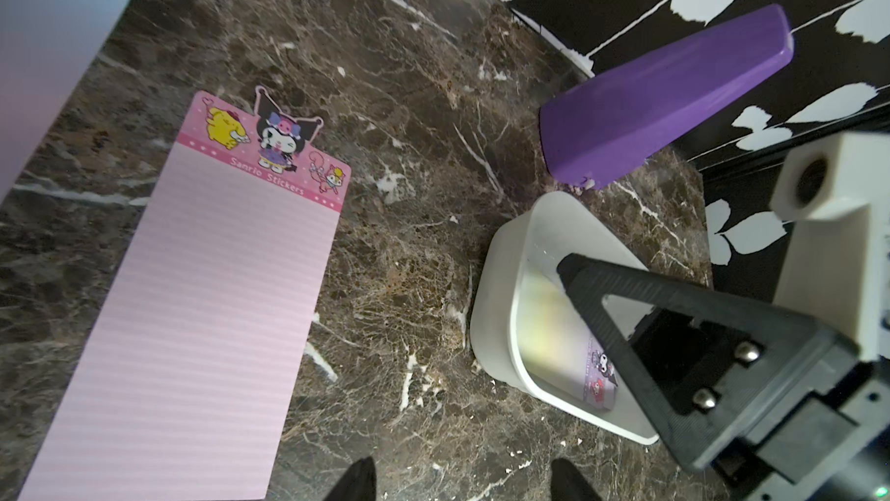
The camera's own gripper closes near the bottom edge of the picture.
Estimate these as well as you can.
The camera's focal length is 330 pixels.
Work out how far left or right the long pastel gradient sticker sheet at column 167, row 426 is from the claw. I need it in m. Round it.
Approximately 0.15 m to the left.

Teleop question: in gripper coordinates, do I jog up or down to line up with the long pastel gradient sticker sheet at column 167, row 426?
Move the gripper down.

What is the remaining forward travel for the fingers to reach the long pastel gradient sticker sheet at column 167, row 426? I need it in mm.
Approximately 58 mm.

